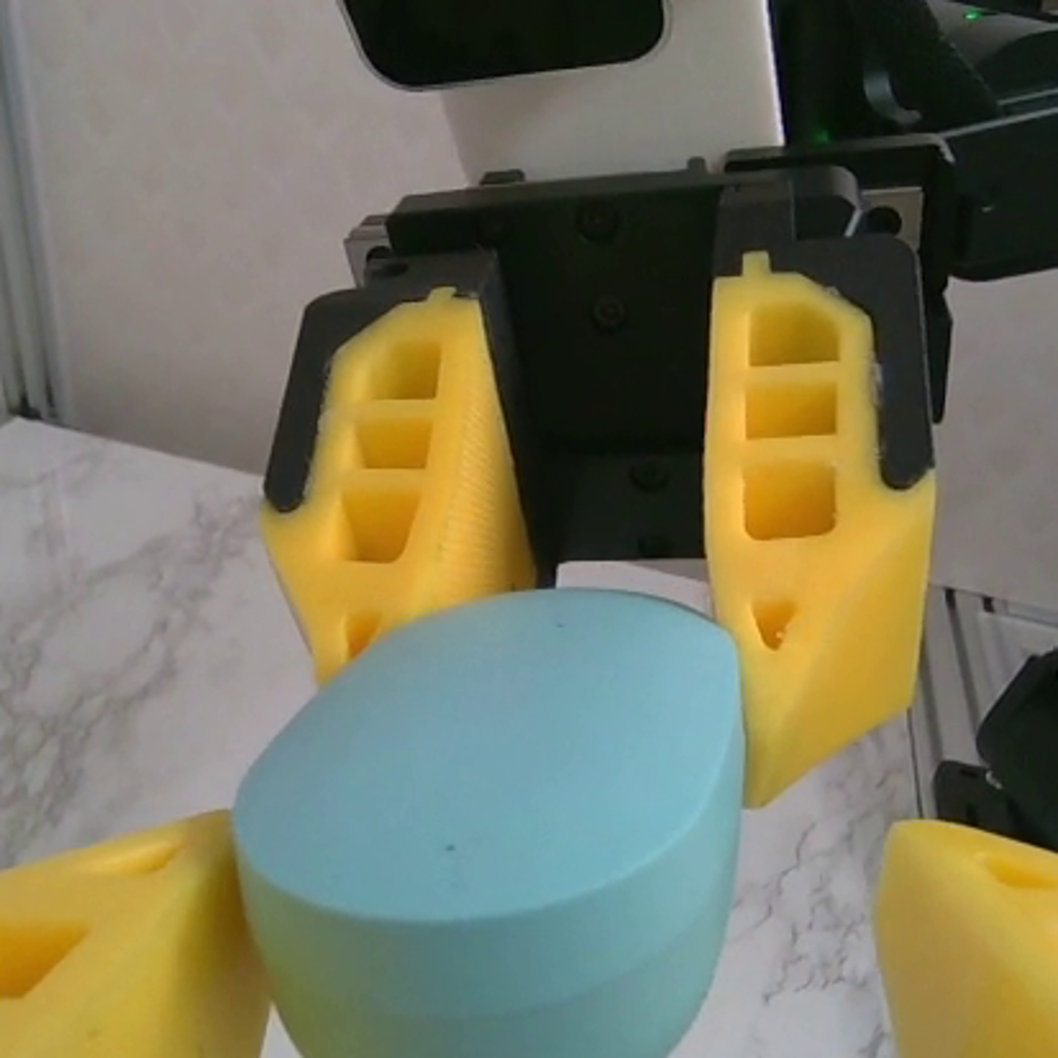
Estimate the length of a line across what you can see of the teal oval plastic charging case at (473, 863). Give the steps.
True size ≈ 3.9 cm
Edge pixels: (239, 863), (733, 863)
Apparent size = 733 - 239 = 494 px
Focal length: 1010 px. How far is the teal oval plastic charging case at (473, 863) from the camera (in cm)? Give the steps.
Depth = focal length × true size / apparent size = 1010 × 3.9 / 494 = 8.0 cm
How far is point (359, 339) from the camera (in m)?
0.142
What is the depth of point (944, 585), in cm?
80.1
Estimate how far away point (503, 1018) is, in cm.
6.9
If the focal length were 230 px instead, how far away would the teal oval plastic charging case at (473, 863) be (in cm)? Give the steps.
Depth = focal length × true size / apparent size = 230 × 3.9 / 494 = 1.8 cm
